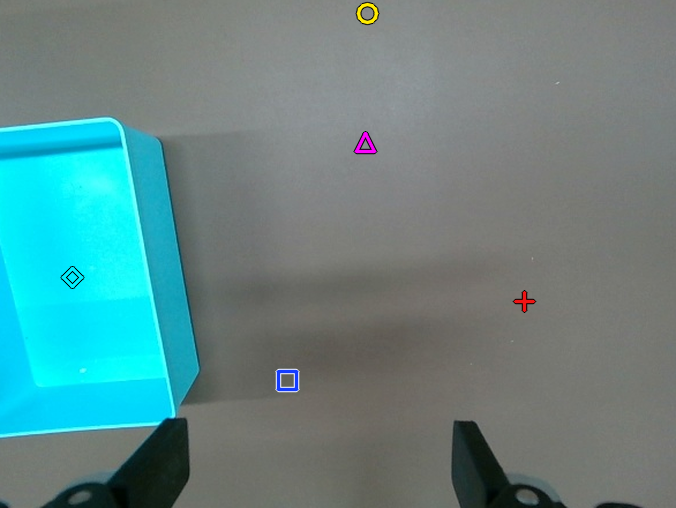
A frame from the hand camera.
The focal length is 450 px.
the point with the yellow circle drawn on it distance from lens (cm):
49.1
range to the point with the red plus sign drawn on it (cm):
54.1
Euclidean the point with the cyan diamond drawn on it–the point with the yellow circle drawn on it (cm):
47.6
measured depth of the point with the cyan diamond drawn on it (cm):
56.7
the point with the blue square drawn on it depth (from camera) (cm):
57.7
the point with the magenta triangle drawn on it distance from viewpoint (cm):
51.7
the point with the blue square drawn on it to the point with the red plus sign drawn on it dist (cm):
31.4
